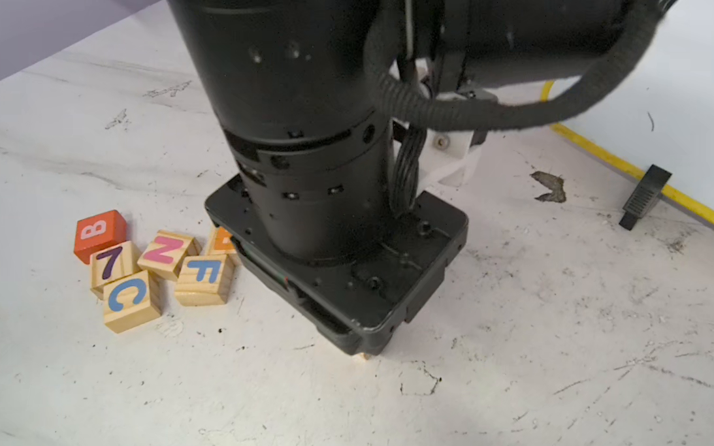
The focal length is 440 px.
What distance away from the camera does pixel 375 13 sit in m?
0.121

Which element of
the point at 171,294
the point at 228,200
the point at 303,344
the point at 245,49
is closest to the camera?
the point at 245,49

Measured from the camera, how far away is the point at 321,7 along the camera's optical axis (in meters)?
0.107

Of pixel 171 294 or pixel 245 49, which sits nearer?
pixel 245 49

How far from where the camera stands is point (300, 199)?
0.478 ft

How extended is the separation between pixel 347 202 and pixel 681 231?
0.841ft

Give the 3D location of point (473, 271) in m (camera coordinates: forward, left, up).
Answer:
(0.286, -0.078, -0.031)

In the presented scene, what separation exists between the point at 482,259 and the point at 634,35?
198 mm

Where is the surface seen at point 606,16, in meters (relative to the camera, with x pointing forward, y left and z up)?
(0.106, -0.060, 0.046)

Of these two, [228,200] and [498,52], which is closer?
[498,52]

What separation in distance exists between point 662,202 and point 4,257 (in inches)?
19.33

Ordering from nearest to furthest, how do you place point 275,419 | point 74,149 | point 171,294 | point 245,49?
point 245,49
point 275,419
point 171,294
point 74,149

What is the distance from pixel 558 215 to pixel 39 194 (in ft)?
1.390

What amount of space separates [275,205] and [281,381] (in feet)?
0.474

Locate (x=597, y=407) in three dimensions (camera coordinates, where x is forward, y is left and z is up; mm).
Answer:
(222, -131, -94)

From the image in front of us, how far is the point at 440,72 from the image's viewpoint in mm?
116

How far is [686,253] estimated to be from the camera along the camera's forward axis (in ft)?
0.883

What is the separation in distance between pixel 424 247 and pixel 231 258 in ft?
0.586

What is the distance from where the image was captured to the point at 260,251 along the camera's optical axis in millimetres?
182

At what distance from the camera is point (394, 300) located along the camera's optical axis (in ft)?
0.529

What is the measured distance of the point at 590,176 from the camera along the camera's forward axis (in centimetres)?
32.0

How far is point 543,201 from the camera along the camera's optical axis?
12.31 inches

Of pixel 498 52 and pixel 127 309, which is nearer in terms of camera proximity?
pixel 498 52
